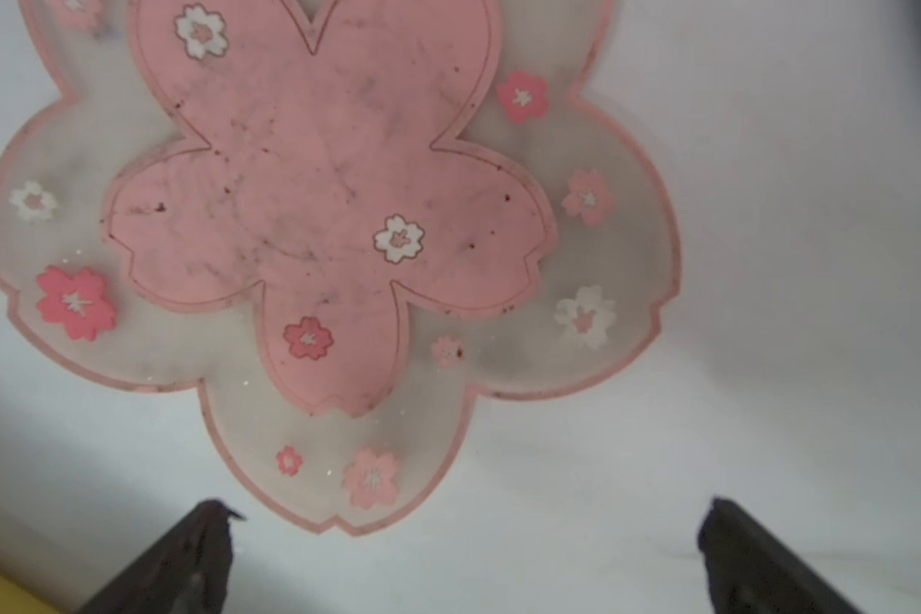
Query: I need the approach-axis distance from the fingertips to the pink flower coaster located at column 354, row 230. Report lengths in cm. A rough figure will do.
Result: 4 centimetres
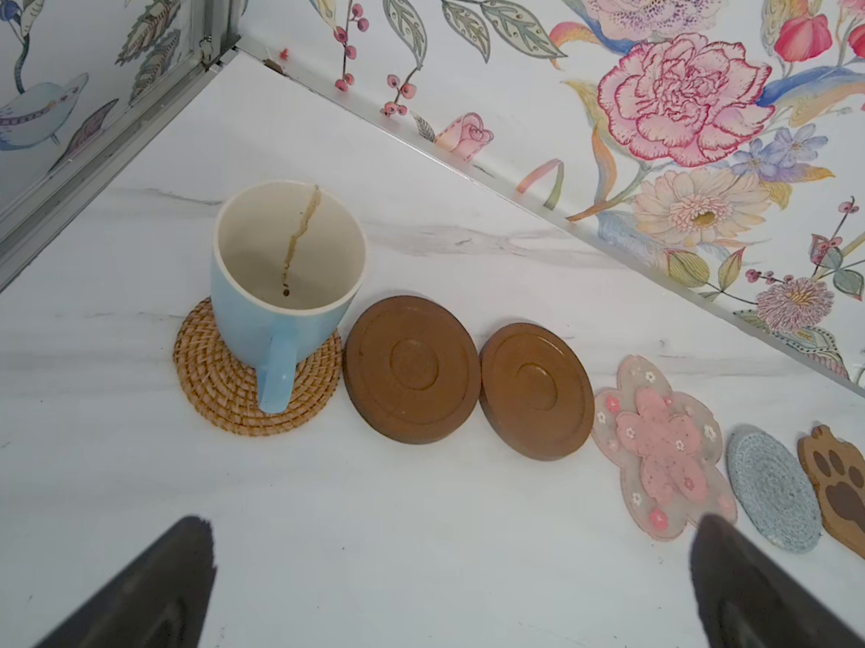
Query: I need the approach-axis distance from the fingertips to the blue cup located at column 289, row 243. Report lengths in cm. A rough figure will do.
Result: 24 centimetres
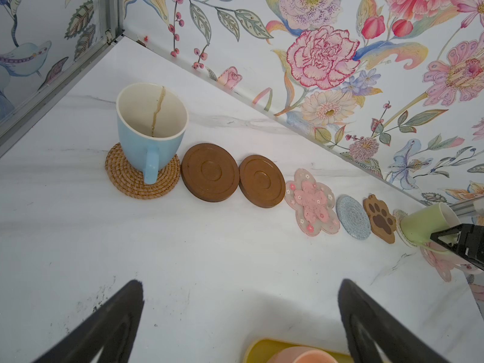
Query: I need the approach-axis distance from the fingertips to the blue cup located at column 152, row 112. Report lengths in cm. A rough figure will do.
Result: 24 centimetres
